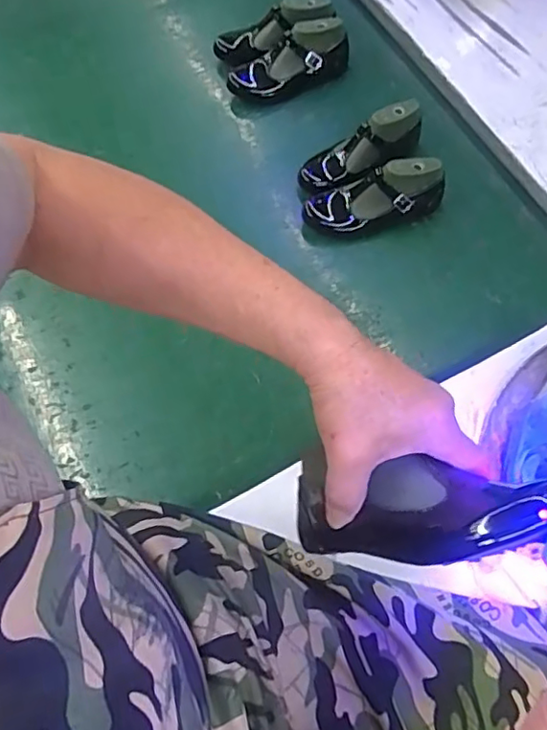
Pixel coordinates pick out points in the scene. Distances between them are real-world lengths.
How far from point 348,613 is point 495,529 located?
0.24 m

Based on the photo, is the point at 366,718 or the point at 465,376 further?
the point at 465,376

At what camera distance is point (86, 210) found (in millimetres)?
363

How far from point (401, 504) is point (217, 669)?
0.18 metres

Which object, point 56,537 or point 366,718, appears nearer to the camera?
point 56,537

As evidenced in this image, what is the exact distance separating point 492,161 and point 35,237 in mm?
718

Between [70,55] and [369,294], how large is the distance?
0.74m

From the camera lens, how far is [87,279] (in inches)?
15.24

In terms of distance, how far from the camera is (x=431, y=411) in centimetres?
36.2

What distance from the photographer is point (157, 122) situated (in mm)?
1070

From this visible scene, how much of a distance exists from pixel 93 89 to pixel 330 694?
1.07 metres

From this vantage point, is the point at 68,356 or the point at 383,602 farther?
the point at 68,356

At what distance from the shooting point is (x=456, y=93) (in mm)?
886

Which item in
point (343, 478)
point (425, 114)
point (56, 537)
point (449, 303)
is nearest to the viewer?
point (56, 537)

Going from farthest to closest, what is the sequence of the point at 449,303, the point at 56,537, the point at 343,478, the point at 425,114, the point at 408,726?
the point at 425,114 > the point at 449,303 > the point at 408,726 > the point at 343,478 > the point at 56,537

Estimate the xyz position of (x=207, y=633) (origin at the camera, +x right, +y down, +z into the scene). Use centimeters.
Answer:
(-4.6, 19.1, 43.3)

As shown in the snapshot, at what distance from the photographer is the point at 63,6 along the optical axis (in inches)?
42.20

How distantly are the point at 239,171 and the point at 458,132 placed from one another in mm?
342

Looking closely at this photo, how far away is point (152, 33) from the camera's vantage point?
1.05 metres

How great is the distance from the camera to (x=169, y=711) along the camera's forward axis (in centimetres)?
28.9

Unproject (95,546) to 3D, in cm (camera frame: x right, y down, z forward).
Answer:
(-8.9, 9.1, 30.8)

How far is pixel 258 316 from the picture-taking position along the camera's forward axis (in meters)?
0.37

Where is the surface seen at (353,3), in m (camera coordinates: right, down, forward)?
(0.139, -0.620, 0.998)
